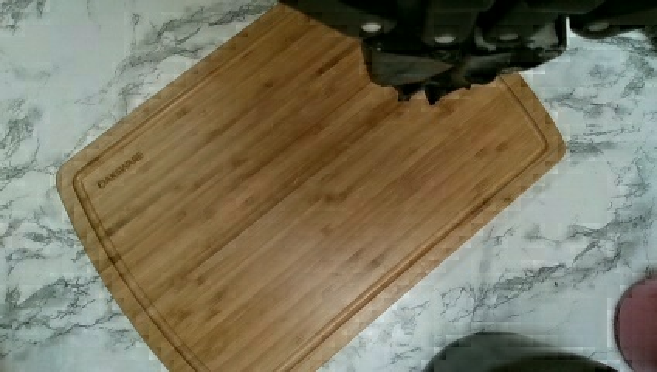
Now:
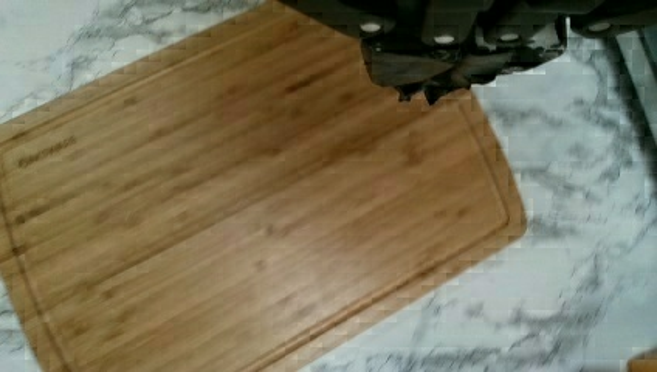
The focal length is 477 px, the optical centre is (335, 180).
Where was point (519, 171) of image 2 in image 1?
[547, 100]
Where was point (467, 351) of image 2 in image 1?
[533, 271]
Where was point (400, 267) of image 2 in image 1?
[454, 207]
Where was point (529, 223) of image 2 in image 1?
[567, 144]
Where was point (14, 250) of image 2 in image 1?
[110, 259]
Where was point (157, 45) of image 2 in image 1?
[193, 60]
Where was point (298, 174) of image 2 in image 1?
[343, 143]
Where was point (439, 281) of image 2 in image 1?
[490, 215]
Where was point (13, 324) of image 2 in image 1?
[122, 325]
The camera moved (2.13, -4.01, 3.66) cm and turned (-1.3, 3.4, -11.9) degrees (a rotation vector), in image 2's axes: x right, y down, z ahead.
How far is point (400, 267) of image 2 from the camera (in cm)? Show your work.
In image 1: (454, 207)
Lens distortion: small
With the camera's turn undone = (454, 207) rotated by (1.3, -3.4, 11.9) degrees = (418, 217)
Shift in y = 217 - 267 = -50 px
Pixels from centre = 217 - 180 = 37 px
Depth = (focal length × move down - pixels from centre × move ahead) / shift = (477 × (-4.01) - 37 × 3.66) / (-50) = (-1912.77 - 135.42) / (-50) = -2048.19 / (-50) = 41.0 cm
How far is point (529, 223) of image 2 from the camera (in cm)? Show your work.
In image 1: (567, 144)
Lens distortion: small
With the camera's turn undone = (567, 144) rotated by (1.3, -3.4, 11.9) degrees = (537, 179)
Shift in y = 179 - 223 = -44 px
Pixels from centre = 179 - 180 = -1 px
Depth = (focal length × move down - pixels from centre × move ahead) / shift = (477 × (-4.01) - (-1) × 3.66) / (-44) = (-1912.77 - (-3.66)) / (-44) = -1909.11 / (-44) = 43.4 cm
